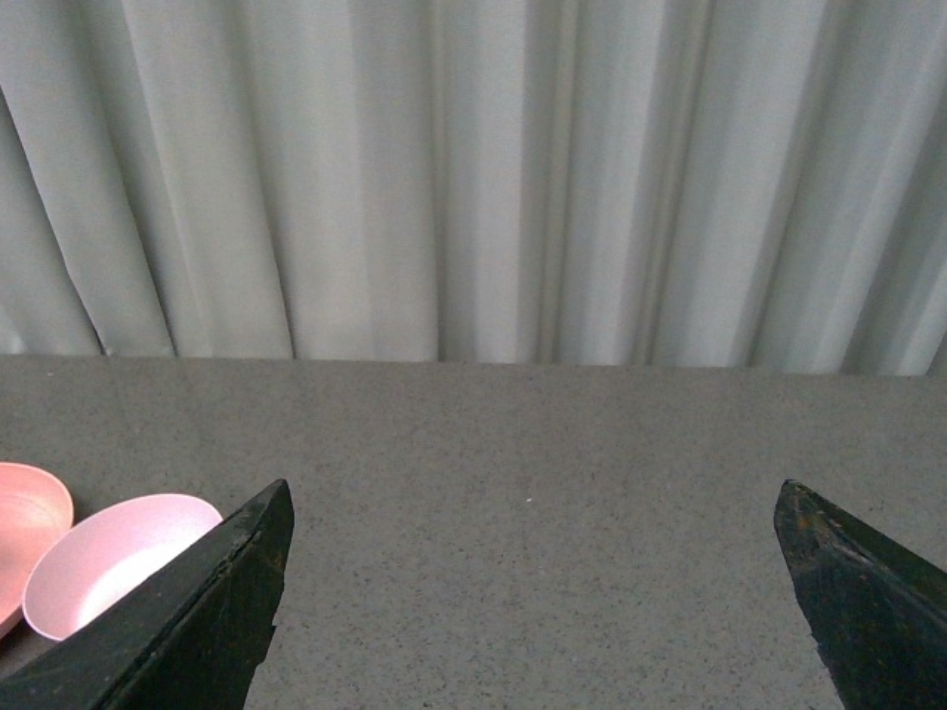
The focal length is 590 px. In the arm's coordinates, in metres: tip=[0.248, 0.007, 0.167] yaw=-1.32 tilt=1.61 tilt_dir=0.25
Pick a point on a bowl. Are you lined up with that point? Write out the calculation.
Bowl: at (120, 546)
Spot straight below the gripper: below the picture
Error right in the picture ~ -0.274 m
Error up in the picture ~ 0.236 m
Picture right, in the arm's axes = (cos(yaw), sin(yaw)) = (cos(-1.32), sin(-1.32)) = (0.248, -0.969)
Picture up, in the arm's axes = (-sin(yaw), cos(yaw)) = (0.969, 0.248)
Move = error right * picture right + error up * picture up = -0.274 * (0.248, -0.969) + 0.236 * (0.969, 0.248) = (0.161, 0.324) m
Target = tip + move = (0.248, 0.007) + (0.161, 0.324) = (0.409, 0.331) m
Length of the move = sqrt(0.161**2 + 0.324**2) = 0.362 m
Lined up (within 0.02 m)? 0.362 >= 0.02, so no
